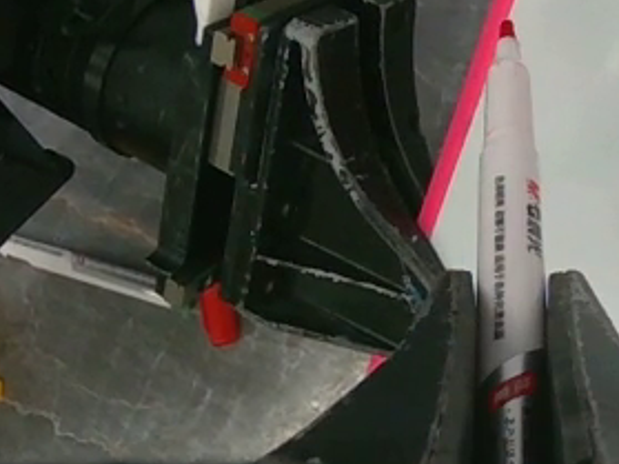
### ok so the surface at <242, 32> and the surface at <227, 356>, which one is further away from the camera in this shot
surface at <227, 356>

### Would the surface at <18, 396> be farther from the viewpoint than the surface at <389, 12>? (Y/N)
Y

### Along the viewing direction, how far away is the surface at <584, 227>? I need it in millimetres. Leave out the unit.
237

